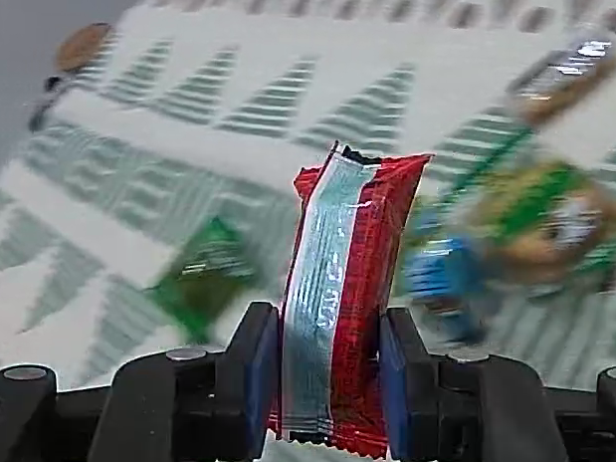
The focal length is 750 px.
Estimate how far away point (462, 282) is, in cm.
26.5
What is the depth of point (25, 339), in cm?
44.0
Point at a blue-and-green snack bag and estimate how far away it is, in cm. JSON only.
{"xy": [446, 273], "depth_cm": 26.7}
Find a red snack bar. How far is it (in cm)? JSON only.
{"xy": [345, 273], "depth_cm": 13.9}
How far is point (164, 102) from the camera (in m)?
0.530
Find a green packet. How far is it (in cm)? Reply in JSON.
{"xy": [203, 276], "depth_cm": 36.1}
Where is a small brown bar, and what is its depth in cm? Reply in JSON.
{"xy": [563, 79], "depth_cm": 32.0}
